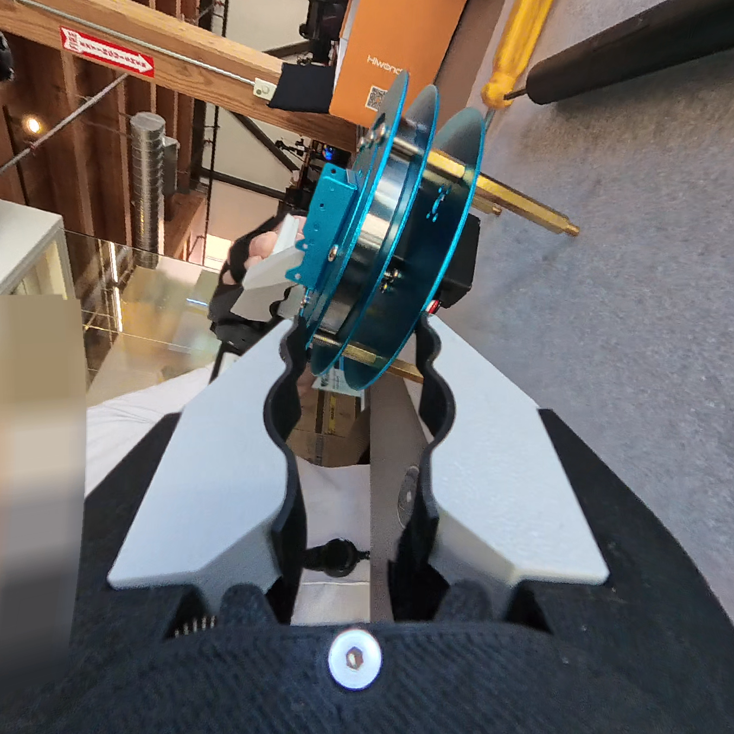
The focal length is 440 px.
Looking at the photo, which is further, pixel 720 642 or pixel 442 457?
pixel 442 457

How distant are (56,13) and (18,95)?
2.511 metres

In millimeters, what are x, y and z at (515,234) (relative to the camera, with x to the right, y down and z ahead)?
(67, -60, 196)

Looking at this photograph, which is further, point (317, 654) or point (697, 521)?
point (697, 521)

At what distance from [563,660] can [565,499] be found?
2.8 cm

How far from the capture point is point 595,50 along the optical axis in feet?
0.468

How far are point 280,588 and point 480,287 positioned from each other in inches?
8.92

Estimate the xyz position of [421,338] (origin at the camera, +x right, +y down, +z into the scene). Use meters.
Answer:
(0.015, -0.008, 0.123)

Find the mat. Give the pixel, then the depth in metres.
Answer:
(687,370), 0.106 metres

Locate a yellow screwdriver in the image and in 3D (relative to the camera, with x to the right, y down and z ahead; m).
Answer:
[527,14], at (0.076, -0.168, 0.204)

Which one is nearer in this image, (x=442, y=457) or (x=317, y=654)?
(x=317, y=654)

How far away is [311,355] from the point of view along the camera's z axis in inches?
6.45

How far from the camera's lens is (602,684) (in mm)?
49

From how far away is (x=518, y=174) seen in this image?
205 mm

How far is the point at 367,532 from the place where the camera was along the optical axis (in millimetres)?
364

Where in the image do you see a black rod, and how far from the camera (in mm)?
(687, 26), 112 mm

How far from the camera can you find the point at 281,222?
11.43 inches

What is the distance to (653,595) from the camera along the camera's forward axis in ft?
0.201

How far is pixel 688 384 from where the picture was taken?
0.105m
